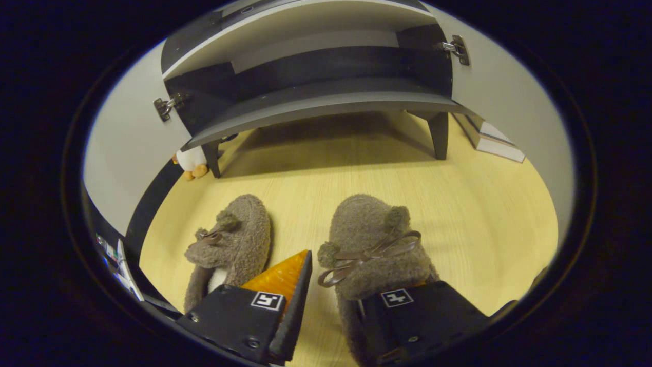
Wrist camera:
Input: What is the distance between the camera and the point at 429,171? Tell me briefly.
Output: It's about 22.4 cm away.
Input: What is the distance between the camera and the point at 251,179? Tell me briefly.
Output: It's about 29.3 cm away.
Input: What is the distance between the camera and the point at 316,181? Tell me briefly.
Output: It's about 25.5 cm away.
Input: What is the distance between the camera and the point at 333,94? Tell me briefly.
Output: It's about 20.4 cm away.
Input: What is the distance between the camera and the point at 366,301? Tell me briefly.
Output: It's about 6.3 cm away.
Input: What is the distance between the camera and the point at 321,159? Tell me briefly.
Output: It's about 29.3 cm away.
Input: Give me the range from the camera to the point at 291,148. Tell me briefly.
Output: The camera is 34.3 cm from the point at 291,148.
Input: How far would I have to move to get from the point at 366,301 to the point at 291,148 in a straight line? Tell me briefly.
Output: roughly 33.6 cm
